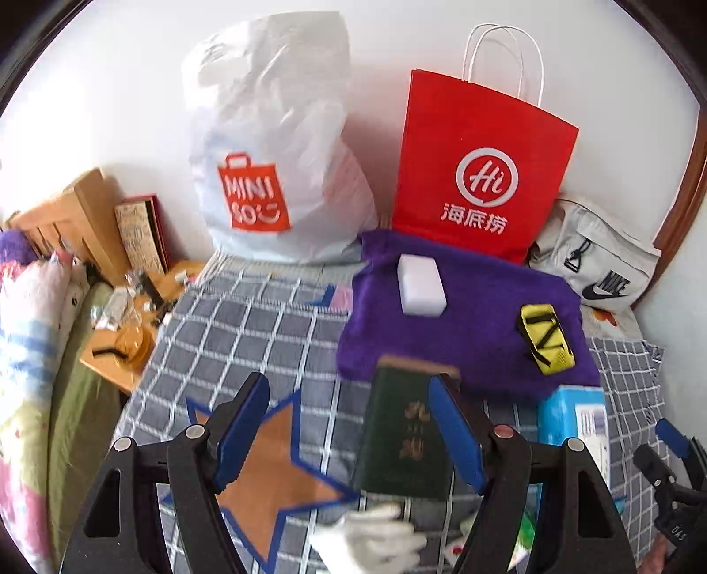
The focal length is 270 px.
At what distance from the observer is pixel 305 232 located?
31.2cm

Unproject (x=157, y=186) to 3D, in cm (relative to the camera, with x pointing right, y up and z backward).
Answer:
(-45.3, 28.5, -47.9)

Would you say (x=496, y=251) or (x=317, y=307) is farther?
(x=496, y=251)

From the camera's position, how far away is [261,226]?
301 millimetres

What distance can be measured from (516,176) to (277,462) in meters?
0.425

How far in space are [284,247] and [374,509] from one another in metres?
0.313

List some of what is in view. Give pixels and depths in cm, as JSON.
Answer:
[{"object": "purple towel", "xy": [477, 318], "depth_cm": 33.9}, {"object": "red paper bag", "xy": [481, 172], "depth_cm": 28.1}, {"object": "dark green book", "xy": [404, 441], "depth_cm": 18.9}, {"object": "white plastic bag", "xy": [273, 176], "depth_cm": 24.4}, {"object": "checked bedspread", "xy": [247, 326], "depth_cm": 31.6}, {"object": "yellow pouch", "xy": [546, 339], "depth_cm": 30.0}]

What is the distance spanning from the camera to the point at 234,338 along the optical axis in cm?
30.5

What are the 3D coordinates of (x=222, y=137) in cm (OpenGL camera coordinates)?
(-12.9, 17.2, -21.4)

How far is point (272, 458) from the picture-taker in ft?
0.736

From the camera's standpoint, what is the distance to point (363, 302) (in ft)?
1.004

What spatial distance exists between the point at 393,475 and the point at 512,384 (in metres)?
0.166

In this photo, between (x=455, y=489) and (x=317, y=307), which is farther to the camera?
(x=317, y=307)

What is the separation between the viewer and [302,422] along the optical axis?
0.250 metres

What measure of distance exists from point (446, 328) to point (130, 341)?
0.470 metres

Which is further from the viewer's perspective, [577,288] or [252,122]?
[577,288]

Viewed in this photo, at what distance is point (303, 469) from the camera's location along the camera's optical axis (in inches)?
8.71

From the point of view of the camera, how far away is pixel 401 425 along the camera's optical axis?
197mm
